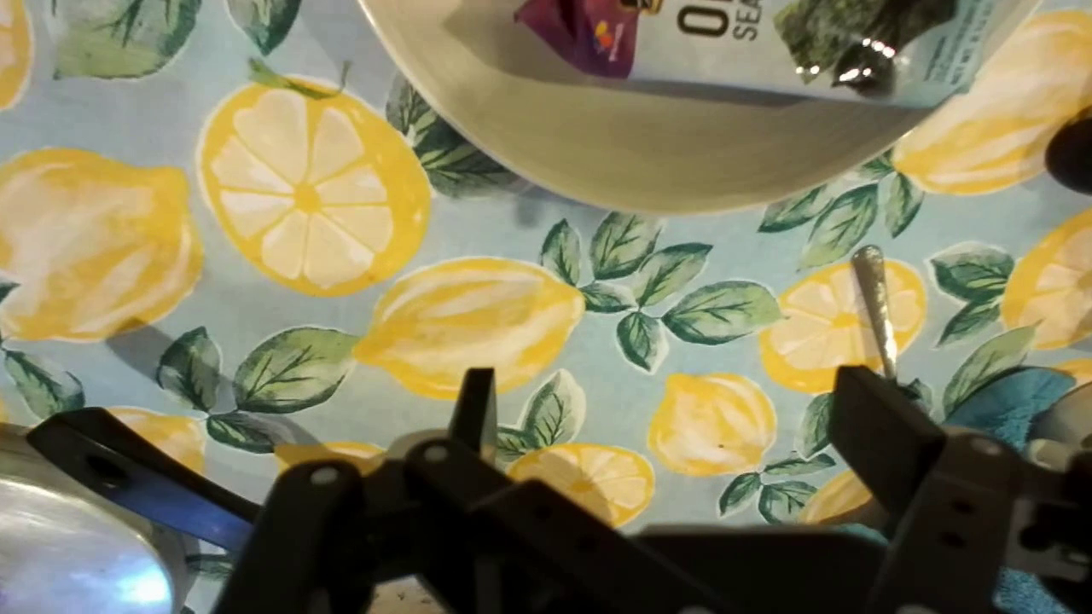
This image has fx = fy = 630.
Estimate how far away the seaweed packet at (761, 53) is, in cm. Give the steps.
Actual size ~ 11.4 cm
Endpoints: (557, 53), (981, 53)
Size in pixels = 981 - 557 = 424 px
Depth = focal length * actual size / size in pixels = 630 * 11.4 / 424 = 16.9 cm
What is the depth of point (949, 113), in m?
0.23
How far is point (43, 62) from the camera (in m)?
0.18
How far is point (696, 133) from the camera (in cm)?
20.9
